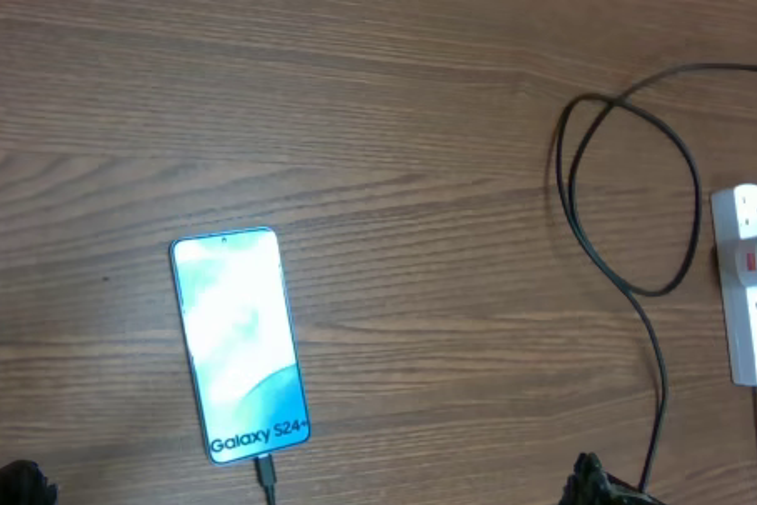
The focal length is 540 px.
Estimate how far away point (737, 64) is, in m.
0.602
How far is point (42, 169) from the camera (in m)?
0.353
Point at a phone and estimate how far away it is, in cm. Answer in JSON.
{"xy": [229, 264], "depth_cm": 38.0}
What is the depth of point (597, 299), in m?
0.506
